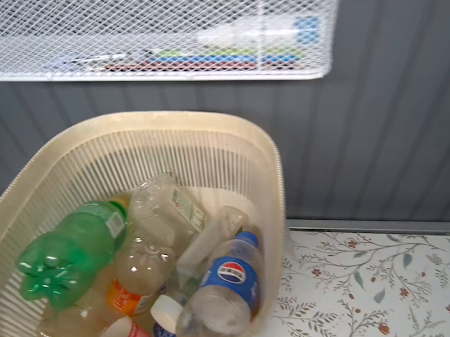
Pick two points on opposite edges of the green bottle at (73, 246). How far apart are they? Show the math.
Physical size ≈ 5.7 cm
Opposite edges: (55, 228), (98, 272)
Apparent size = √((98 − 55)² + (272 − 228)²) = 62 px
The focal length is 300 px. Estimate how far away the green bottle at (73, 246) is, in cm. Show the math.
Distance from the camera = focal length × physical size ÷ apparent size = 300 × 5.7 ÷ 62 = 27.6 cm
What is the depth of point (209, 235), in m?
0.382
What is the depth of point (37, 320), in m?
0.291
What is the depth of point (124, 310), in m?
0.353
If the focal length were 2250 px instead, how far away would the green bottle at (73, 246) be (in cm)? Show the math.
Distance from the camera = focal length × physical size ÷ apparent size = 2250 × 5.7 ÷ 62 = 206.9 cm
